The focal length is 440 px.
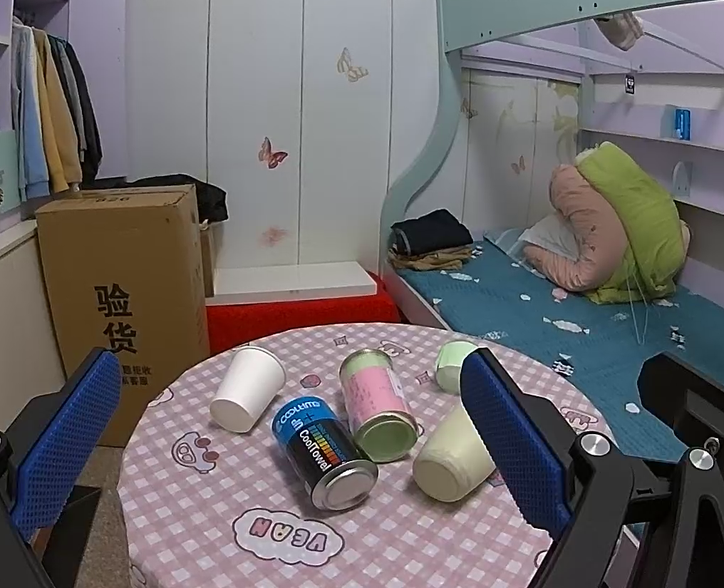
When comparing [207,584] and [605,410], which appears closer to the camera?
[207,584]

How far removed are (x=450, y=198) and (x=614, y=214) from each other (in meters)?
0.811

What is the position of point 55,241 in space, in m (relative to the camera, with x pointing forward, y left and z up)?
(0.968, 0.821, 0.119)

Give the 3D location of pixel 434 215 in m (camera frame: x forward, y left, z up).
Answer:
(1.884, -0.321, 0.335)

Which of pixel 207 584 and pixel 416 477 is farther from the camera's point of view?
pixel 416 477

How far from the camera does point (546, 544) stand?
0.329m

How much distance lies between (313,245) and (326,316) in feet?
1.459

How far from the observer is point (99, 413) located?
92 millimetres

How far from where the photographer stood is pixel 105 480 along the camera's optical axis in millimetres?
1143

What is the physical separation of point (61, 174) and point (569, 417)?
1.391 meters

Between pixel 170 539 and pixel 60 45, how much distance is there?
1597 mm

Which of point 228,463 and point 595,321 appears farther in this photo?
point 595,321

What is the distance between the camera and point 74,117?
1.189m

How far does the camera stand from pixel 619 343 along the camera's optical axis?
1.221 m

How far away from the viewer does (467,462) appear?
36.8cm

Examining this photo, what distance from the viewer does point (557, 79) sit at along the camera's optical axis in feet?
6.383

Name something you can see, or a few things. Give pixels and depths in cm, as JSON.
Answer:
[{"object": "blue can", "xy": [321, 447], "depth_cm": 37.4}, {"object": "tablecloth", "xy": [290, 567], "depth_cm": 31.1}, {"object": "pale green cup", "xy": [450, 457], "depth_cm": 36.6}, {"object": "cardboard box", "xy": [124, 297], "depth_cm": 108.6}]

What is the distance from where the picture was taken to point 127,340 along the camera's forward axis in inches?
44.87
